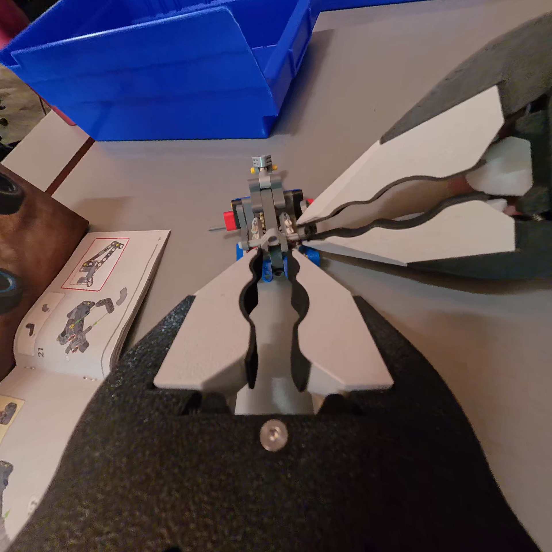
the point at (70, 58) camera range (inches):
8.5
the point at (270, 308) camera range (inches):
6.6
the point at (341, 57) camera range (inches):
11.0
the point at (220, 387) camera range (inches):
2.6
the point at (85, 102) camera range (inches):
10.4
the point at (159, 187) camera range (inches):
10.0
